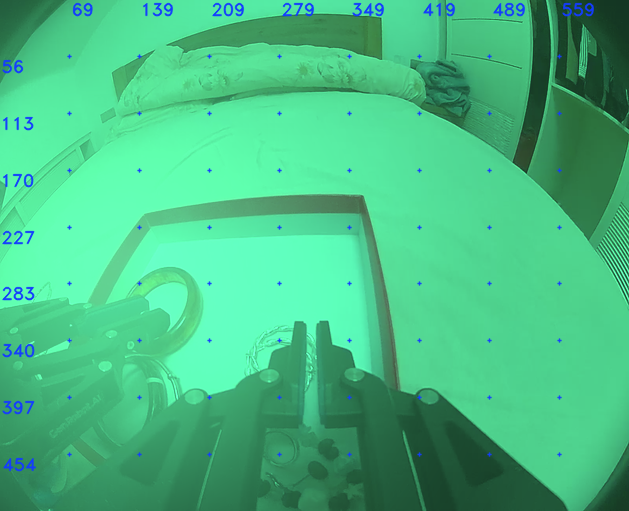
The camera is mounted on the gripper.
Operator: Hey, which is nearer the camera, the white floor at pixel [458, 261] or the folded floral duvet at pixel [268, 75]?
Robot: the white floor
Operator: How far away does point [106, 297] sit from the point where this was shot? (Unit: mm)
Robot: 138 mm
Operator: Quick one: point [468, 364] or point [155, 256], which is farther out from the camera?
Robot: point [155, 256]
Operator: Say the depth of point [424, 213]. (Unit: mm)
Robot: 227 mm
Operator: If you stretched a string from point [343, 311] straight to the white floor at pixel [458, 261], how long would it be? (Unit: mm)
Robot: 115 mm
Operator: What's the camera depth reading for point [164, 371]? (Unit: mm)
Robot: 121 mm
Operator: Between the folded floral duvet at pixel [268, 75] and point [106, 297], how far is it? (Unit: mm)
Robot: 1083 mm
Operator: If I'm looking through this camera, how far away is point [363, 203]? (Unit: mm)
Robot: 161 mm
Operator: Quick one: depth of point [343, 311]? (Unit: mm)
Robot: 148 mm
